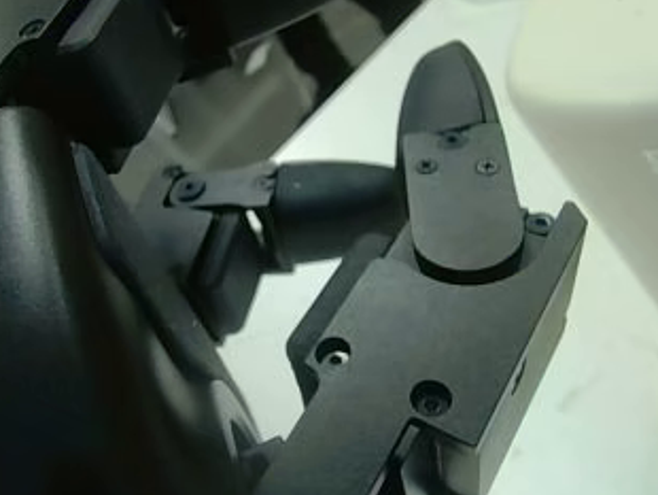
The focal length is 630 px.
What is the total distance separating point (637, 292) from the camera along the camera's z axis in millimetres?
277

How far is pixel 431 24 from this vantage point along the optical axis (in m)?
0.510

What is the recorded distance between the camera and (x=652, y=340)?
10.24 inches

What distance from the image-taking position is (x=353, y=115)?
520 millimetres

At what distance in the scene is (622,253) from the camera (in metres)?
0.178

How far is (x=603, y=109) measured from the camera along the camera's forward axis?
5.18 inches
